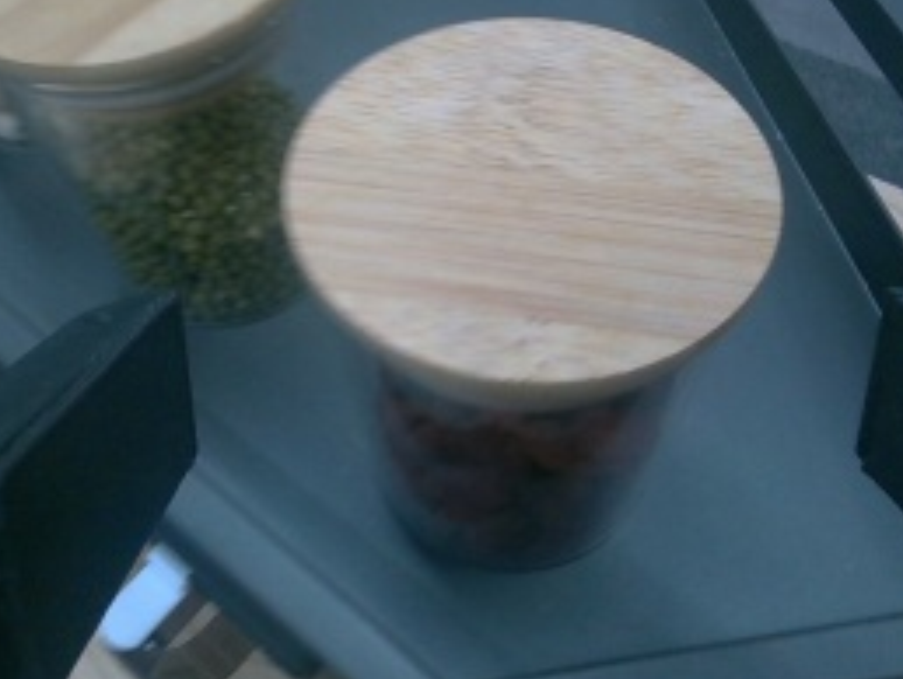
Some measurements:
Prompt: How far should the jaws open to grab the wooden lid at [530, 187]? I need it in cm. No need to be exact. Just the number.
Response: 6

